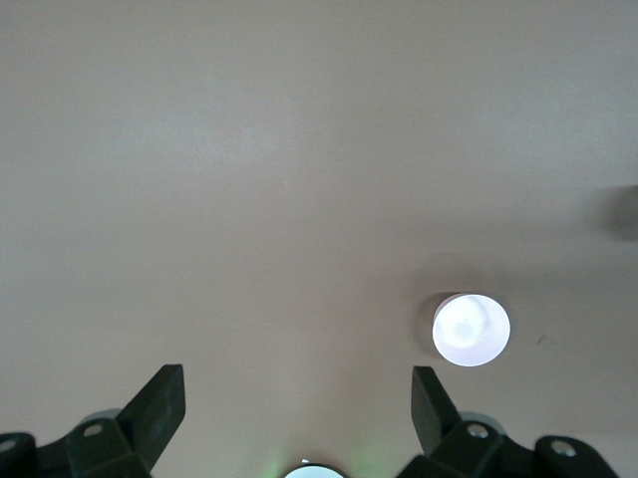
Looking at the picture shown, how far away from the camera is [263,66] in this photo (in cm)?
58.2

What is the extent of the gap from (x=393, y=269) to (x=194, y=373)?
39.3 cm

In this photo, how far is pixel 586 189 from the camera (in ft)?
1.941

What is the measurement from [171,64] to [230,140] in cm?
14.4

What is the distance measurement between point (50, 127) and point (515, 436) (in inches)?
36.99

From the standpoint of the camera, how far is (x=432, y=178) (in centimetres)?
60.0

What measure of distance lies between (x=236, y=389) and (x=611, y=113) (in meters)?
0.747

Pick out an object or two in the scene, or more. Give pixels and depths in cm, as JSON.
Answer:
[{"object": "pink bowl", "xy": [471, 329], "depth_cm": 63.3}]

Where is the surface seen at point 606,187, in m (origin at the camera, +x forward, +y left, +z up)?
(0.589, -0.438, 0.086)

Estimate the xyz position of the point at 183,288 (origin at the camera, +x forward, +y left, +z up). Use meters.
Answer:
(0.653, 0.234, -0.076)

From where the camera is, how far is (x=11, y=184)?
63.5cm

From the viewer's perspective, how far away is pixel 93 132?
613 millimetres

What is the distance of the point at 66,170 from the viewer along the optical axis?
0.626 metres

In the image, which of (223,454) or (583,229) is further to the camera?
(223,454)

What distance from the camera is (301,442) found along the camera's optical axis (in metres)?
0.696

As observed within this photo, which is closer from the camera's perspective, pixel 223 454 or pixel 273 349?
pixel 273 349

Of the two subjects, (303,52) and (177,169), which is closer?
(303,52)

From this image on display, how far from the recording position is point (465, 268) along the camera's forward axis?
62.3cm
